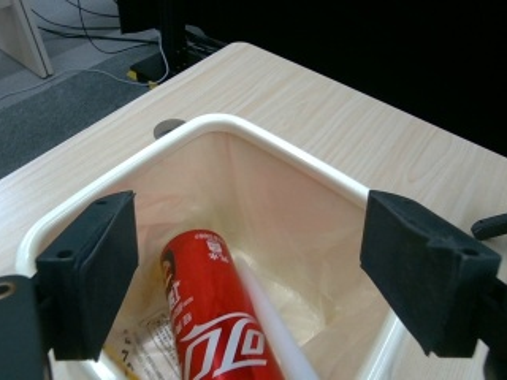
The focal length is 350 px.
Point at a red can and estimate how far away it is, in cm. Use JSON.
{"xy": [224, 349], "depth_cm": 18.2}
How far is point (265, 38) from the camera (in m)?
1.25
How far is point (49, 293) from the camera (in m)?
0.07
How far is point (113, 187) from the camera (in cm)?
18.7
